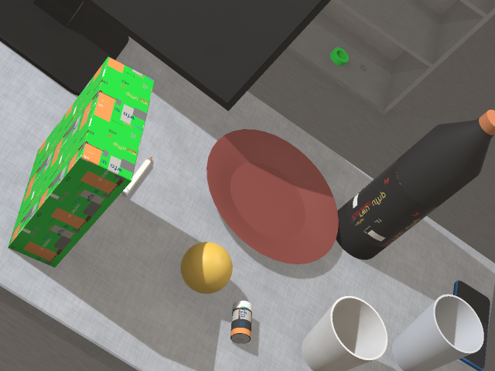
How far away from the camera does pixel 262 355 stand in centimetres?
146.0

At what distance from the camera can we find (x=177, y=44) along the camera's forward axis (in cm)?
151.3

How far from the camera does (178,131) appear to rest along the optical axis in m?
1.596

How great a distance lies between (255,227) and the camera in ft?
5.156

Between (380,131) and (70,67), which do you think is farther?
(380,131)

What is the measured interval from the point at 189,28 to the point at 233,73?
8.4cm

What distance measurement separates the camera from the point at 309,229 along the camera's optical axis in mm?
1623

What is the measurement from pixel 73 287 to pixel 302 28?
43.4 centimetres

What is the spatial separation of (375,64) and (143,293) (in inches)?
83.75

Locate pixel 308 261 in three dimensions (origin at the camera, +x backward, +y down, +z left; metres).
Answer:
(-1.570, 0.106, -0.085)

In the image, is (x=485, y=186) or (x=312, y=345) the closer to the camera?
(x=312, y=345)

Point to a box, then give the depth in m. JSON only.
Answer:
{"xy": [83, 163], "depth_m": 1.205}

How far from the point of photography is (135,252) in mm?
1437

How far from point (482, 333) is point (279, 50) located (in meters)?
0.481

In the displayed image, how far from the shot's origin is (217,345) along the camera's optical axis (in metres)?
1.429

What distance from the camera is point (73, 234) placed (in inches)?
51.24

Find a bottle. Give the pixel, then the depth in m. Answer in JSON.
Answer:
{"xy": [414, 185], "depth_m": 1.535}

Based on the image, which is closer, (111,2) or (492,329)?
(111,2)

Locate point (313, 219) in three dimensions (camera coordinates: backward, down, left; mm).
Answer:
(-1638, 50, -96)
